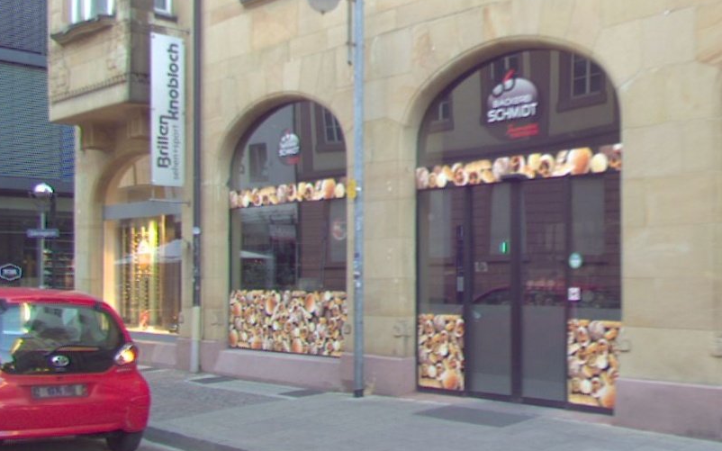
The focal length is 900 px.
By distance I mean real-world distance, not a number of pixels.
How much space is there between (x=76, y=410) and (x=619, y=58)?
5.53m

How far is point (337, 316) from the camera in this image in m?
11.4

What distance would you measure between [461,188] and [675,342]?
3195mm

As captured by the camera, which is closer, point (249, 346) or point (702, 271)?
point (702, 271)

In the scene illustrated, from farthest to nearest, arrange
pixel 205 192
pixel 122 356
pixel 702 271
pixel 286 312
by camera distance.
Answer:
pixel 205 192 > pixel 286 312 > pixel 122 356 > pixel 702 271

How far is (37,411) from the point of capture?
312 inches

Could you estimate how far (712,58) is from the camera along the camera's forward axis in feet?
23.4

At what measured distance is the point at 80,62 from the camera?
15378mm

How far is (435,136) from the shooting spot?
34.9ft

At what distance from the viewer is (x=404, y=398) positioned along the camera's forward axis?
1009 cm

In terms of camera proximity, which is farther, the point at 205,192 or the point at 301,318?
the point at 205,192

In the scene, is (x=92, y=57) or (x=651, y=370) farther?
(x=92, y=57)

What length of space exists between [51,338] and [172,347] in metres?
5.63

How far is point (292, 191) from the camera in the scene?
483 inches

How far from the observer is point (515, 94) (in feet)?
30.1

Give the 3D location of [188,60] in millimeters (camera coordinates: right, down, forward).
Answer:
(-2483, -2379, 14229)

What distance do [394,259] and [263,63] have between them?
3.74 m

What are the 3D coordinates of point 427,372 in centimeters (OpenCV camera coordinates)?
(75, 160, 1009)

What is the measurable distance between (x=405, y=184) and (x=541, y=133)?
72.2 inches

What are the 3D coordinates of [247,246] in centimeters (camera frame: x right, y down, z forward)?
(-162, 30, 1385)

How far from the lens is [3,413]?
777 cm

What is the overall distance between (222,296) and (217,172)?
1.73 metres

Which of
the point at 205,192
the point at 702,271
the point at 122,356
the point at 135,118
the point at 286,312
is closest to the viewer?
the point at 702,271
